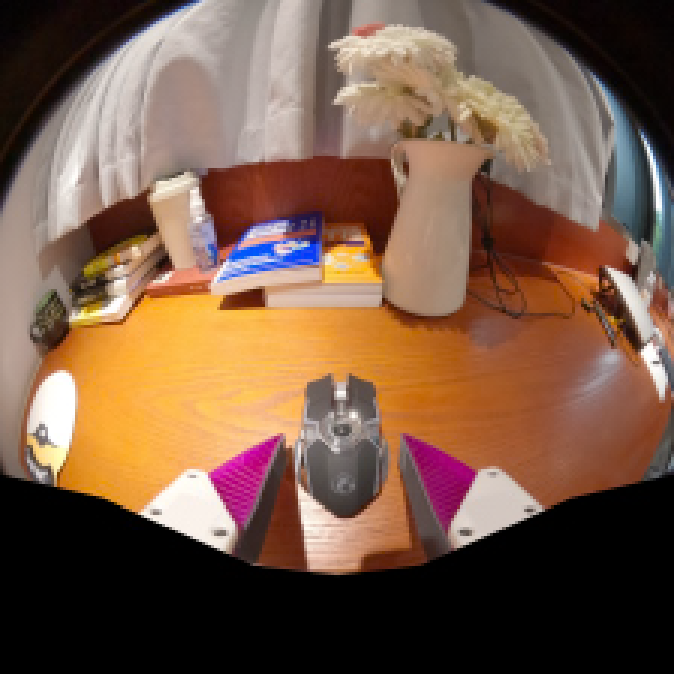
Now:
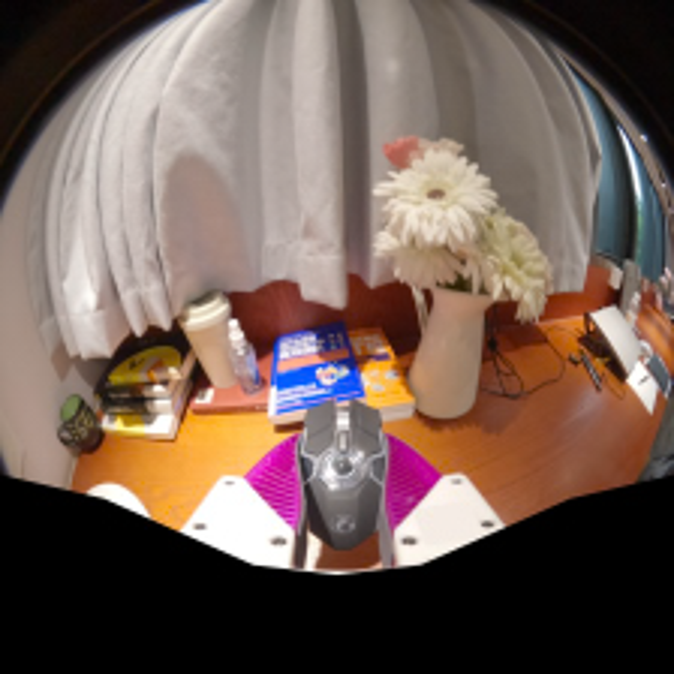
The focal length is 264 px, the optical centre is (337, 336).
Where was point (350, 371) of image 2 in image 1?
[310, 244]
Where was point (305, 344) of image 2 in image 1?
[274, 227]
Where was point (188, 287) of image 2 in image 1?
[160, 162]
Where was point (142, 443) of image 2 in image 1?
[97, 329]
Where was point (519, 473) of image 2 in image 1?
[516, 403]
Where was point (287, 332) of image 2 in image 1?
[260, 221]
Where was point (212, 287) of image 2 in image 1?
[185, 166]
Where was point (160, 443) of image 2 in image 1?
[112, 327]
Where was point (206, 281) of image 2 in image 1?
[180, 159]
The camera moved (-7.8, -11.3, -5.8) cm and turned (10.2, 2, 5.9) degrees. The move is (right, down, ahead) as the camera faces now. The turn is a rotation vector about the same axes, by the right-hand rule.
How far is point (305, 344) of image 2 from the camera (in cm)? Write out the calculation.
In image 1: (274, 227)
Lens distortion: too large to triangulate
Depth ≈ 49.9 cm
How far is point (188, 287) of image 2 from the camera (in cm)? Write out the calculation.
In image 1: (160, 162)
Lens distortion: too large to triangulate
Depth ≈ 34.2 cm
